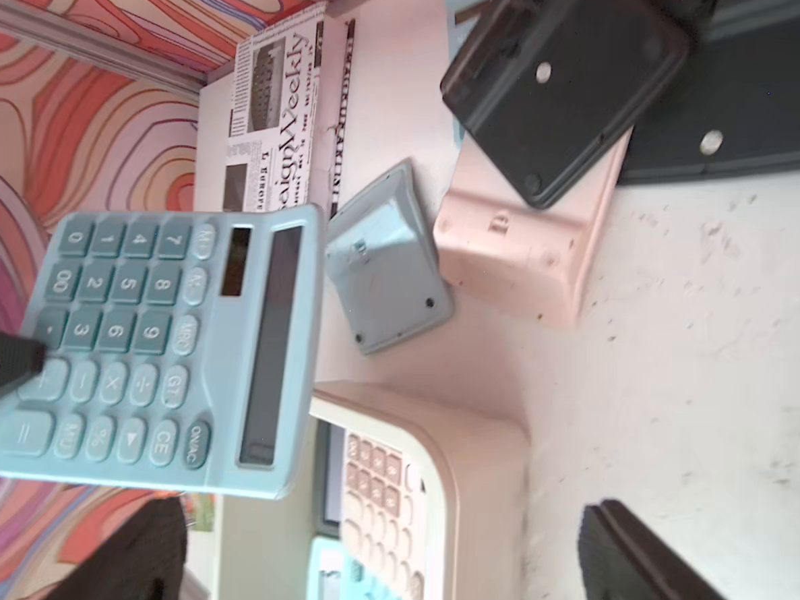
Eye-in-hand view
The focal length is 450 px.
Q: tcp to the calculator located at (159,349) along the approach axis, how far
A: 4.1 in
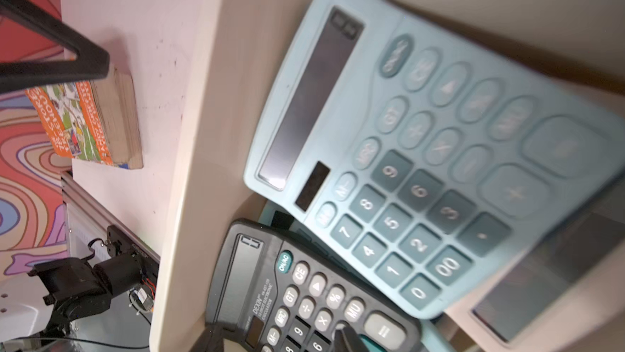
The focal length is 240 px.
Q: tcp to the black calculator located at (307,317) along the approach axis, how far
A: 2.5 in
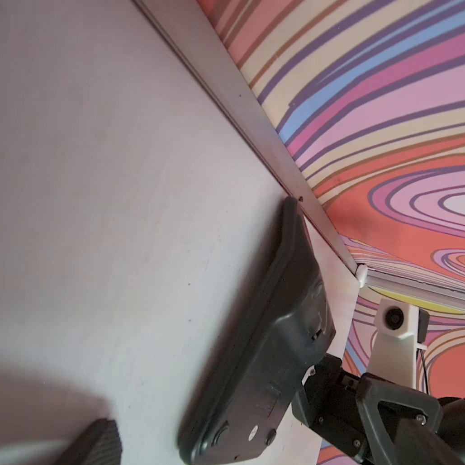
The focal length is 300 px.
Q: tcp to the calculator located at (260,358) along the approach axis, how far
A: 2.4 in
